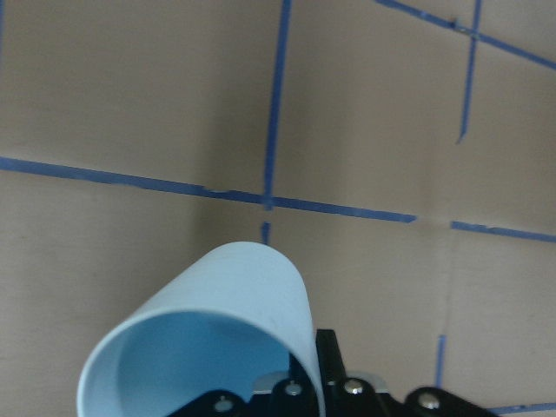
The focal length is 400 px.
**Question:** How far away does point x=321, y=359 sit from the point where this was shot?
**Answer:** 13.6 centimeters.

**Question:** Which is further off, point x=4, y=234 or point x=254, y=360?
**Answer:** Point x=4, y=234.

**Question:** As seen in the photo, which lies farther from the camera: point x=19, y=42 or point x=160, y=330?
**Answer:** Point x=19, y=42.

**Question:** Checking: how far is point x=35, y=398 from my camera right now?
**Answer:** 34.4 centimeters.

**Question:** Find the depth of point x=86, y=120.
**Answer:** 34.7 centimeters.

**Question:** how far point x=35, y=398 from point x=321, y=359
**Answer:** 32.8 centimeters.

**Question:** how far away is point x=86, y=120 from point x=160, y=330
**Answer:** 23.8 centimeters.

